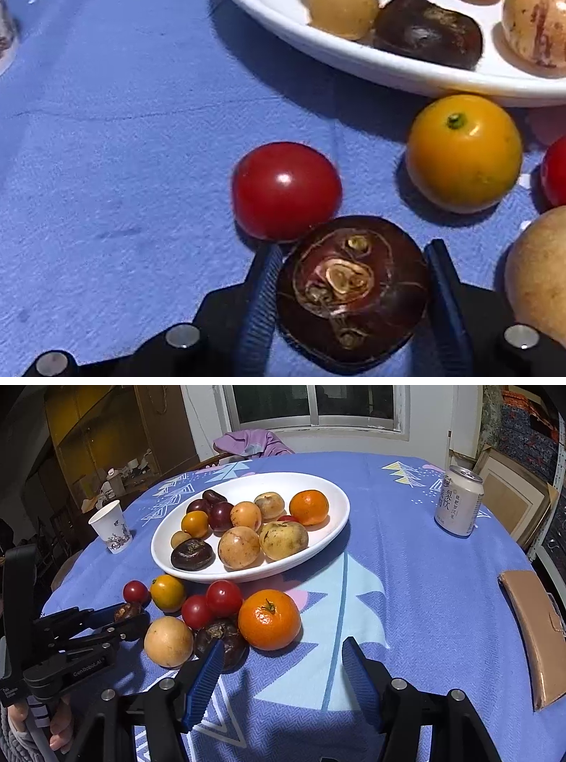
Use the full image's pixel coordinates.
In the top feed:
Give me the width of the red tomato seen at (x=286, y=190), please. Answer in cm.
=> My estimate is 3.2cm.
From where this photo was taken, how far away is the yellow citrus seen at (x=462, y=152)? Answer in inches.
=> Roughly 4.9in.
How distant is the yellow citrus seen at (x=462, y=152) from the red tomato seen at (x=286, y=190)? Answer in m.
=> Estimated: 0.050m.
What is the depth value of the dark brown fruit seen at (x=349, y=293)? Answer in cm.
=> Estimated at 10.3cm.
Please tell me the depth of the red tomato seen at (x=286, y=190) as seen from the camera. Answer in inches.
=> Looks like 4.6in.
